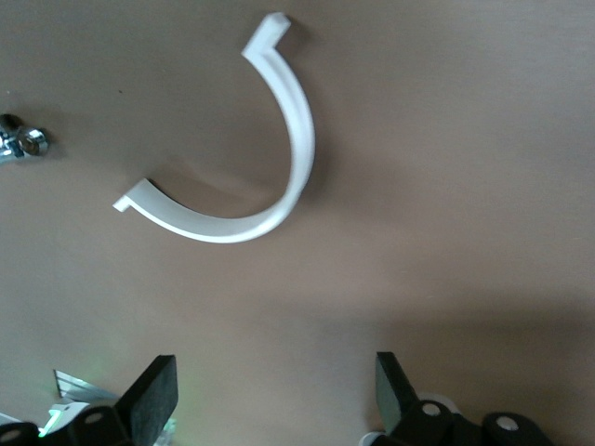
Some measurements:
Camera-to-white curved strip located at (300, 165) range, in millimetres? 229 mm.
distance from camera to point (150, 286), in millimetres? 365 mm.
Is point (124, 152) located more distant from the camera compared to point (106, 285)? Nope.
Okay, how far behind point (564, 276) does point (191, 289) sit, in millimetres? 105 mm.
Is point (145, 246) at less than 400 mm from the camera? Yep.
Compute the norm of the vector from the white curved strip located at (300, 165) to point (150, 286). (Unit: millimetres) 228 mm.
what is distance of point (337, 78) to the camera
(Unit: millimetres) 211 mm.
